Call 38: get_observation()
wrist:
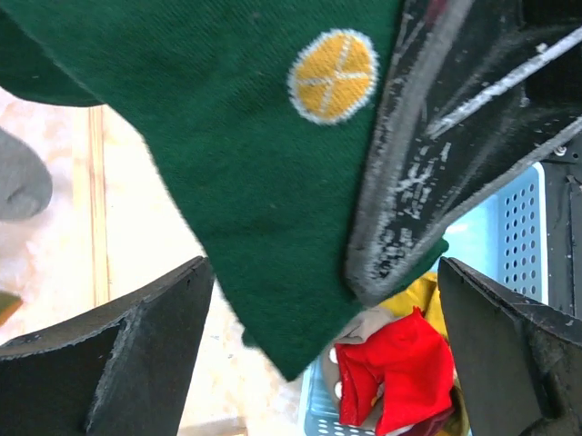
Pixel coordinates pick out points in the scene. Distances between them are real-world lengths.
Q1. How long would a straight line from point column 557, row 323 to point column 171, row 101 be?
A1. Around 9.2 cm.

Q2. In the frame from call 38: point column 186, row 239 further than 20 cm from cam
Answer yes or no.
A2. yes

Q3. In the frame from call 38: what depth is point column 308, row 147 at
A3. Looks like 7.4 cm.

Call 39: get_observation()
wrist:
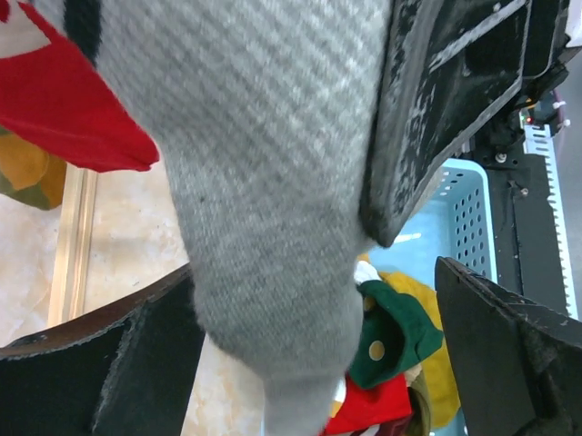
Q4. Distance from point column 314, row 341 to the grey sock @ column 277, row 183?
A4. I'd say 3.5 cm.

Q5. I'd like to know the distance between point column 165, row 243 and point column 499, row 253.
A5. About 38.9 cm apart.

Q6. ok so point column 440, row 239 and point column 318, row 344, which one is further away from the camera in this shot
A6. Point column 440, row 239 is further.

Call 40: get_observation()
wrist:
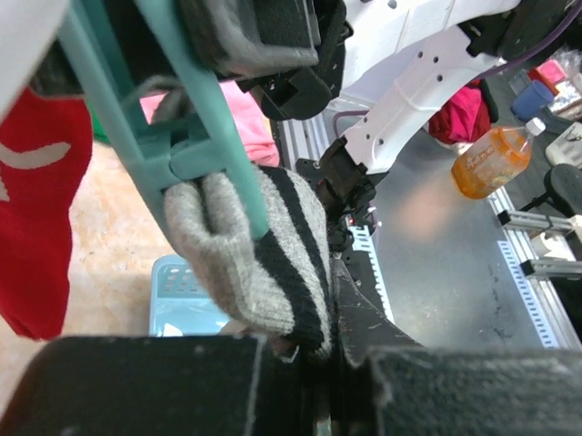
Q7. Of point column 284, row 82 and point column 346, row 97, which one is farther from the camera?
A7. I think point column 346, row 97.

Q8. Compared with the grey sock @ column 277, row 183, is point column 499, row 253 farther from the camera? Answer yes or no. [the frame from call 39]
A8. yes

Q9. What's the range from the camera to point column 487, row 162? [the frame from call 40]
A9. Its depth is about 77.1 cm.

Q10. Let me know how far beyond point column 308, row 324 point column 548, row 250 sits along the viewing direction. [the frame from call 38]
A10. Around 34.6 cm, I think.

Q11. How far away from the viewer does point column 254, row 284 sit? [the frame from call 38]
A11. About 8.0 cm from the camera.

